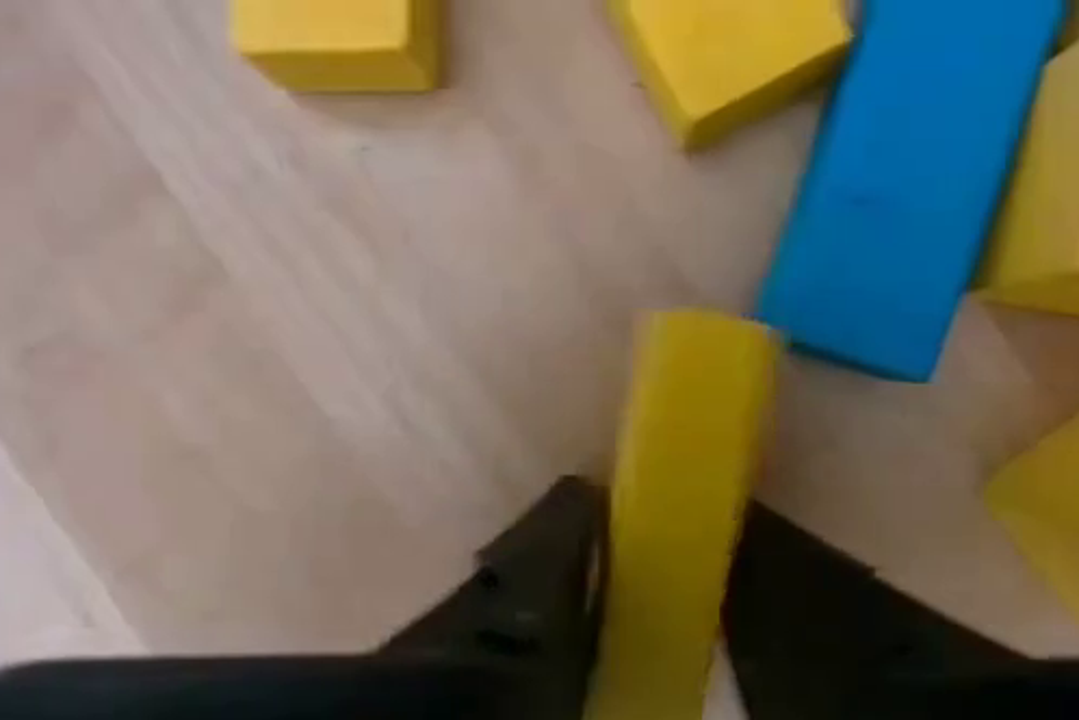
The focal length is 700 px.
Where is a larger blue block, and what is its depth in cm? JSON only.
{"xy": [924, 122], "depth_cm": 8.9}
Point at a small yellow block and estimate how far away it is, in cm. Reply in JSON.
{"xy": [326, 44], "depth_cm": 9.3}
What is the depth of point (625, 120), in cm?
10.4
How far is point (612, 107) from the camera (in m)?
0.104
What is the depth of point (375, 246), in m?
0.107
